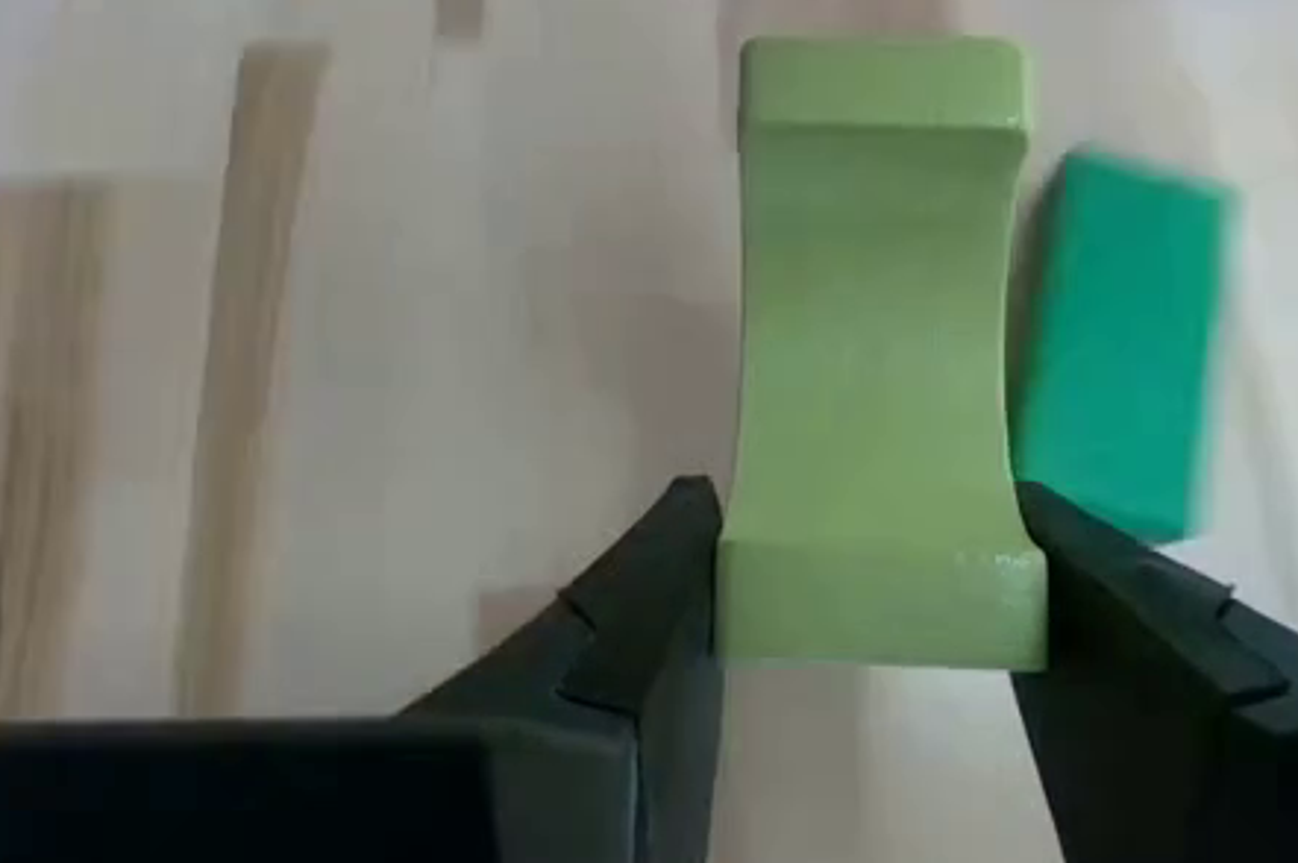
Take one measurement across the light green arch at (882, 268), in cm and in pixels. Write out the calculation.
Real span ≈ 6.0 cm
Edge pixels: (882, 39), (882, 664)
Span in pixels = 664 − 39 = 625 px
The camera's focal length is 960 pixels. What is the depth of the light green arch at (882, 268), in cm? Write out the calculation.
Distance from the camera = focal length × real span / span in pixels = 960 × 6.0 / 625 = 9.2 cm
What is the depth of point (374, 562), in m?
0.146
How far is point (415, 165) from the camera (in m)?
0.167
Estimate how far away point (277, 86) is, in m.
0.171
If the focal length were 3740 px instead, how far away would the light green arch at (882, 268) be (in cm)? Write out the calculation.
Distance from the camera = focal length × real span / span in pixels = 3740 × 6.0 / 625 = 35.9 cm
